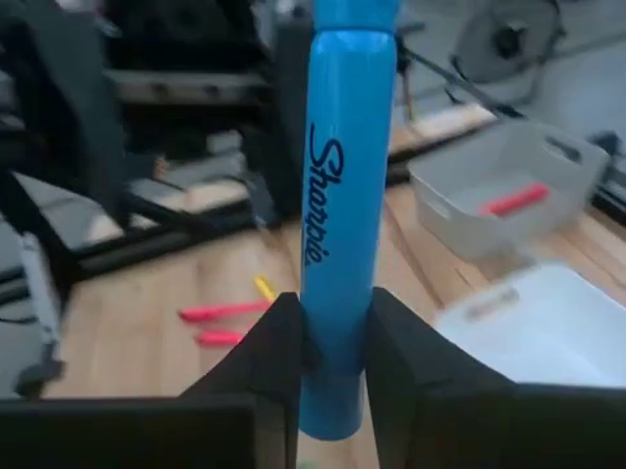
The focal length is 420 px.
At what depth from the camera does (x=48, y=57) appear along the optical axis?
12.2 cm

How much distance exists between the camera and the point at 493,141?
602mm

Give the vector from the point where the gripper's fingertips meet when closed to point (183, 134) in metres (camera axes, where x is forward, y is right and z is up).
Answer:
(0.073, -0.060, 0.063)

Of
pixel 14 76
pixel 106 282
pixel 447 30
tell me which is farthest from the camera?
pixel 447 30

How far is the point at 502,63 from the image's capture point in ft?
8.279

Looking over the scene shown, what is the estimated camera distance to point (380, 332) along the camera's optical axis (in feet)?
0.268

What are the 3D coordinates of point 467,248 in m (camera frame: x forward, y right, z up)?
(0.513, 0.181, -0.016)

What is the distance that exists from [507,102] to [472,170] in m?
2.355

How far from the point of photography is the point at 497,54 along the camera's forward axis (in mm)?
2490

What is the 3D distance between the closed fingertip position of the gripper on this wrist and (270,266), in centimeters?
48.0

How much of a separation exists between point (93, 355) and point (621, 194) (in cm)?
69.2

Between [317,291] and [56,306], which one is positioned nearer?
[317,291]

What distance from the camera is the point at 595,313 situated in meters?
0.373

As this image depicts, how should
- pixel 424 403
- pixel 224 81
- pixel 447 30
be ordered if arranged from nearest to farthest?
pixel 424 403 < pixel 224 81 < pixel 447 30

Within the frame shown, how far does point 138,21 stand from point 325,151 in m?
0.115

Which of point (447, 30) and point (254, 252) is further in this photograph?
point (447, 30)

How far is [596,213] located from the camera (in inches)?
21.65

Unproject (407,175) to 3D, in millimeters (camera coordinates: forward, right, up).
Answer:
(674, 146, 93)

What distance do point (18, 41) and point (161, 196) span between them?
27.35 inches

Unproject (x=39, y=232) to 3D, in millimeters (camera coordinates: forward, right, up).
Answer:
(569, -386, 3)

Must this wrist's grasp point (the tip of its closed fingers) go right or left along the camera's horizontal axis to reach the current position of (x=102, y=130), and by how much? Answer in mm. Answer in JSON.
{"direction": "left", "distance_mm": 63}

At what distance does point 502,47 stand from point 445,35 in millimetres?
1350

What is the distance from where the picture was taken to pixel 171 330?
52.6cm

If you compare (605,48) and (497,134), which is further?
(605,48)

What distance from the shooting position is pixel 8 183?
521 mm

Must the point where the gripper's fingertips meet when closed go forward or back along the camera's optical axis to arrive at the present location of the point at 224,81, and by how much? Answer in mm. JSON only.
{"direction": "forward", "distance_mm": 57}

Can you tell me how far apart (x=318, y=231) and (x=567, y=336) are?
0.415 meters
